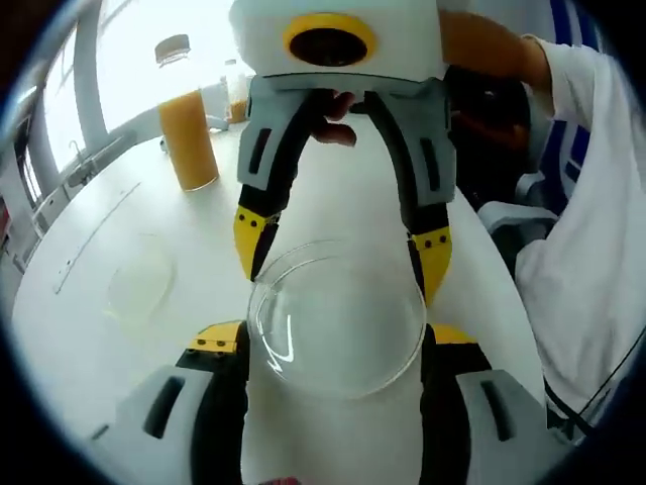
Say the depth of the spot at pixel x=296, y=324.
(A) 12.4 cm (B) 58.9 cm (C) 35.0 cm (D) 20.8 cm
A

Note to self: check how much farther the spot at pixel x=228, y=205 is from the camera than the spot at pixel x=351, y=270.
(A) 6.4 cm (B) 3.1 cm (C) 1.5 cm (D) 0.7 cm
A

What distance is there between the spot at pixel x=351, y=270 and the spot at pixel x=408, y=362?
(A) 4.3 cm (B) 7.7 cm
B

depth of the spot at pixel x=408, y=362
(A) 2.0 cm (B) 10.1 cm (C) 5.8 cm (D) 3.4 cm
B

